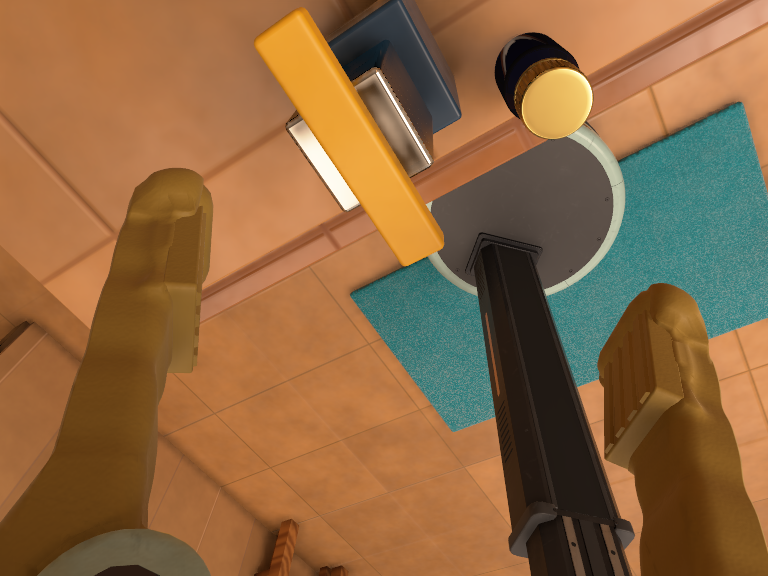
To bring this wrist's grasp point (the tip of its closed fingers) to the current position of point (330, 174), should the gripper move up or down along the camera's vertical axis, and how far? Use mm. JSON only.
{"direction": "up", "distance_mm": 32}

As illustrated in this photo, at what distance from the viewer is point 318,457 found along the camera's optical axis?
1.861 meters

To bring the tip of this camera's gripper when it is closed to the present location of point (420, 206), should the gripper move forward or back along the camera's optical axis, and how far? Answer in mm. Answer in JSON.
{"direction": "forward", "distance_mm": 31}

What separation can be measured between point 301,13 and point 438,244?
0.248 feet

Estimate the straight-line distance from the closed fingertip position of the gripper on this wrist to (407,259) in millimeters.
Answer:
40

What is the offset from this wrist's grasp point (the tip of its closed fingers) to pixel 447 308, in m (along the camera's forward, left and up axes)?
(1.334, -0.162, -0.058)

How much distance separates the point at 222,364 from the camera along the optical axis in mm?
1661

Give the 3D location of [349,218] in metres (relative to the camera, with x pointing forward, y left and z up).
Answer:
(0.387, 0.025, 0.049)

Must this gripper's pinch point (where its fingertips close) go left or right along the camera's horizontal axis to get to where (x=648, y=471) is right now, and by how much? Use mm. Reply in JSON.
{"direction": "right", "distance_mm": 40}

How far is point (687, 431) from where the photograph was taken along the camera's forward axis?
0.316ft

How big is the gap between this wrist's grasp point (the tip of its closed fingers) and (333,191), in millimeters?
53

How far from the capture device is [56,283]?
37.3cm

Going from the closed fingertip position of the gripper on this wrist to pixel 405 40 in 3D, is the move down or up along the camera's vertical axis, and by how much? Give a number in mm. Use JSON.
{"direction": "up", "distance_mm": 91}

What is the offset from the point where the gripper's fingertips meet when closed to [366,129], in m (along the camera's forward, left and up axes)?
(0.018, 0.014, 0.042)

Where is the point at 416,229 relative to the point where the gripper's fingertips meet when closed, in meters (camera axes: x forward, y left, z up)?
(0.034, -0.001, 0.015)

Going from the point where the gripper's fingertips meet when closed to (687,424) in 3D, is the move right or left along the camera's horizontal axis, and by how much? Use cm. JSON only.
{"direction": "right", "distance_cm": 4.6}

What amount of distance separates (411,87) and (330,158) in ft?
0.172

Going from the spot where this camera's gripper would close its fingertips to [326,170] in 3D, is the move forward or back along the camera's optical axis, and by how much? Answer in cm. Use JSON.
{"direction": "forward", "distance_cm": 3.4}

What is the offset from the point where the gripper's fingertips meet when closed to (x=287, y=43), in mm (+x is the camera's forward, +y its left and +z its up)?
(7, 34, 61)

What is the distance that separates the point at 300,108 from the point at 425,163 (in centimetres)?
4.0
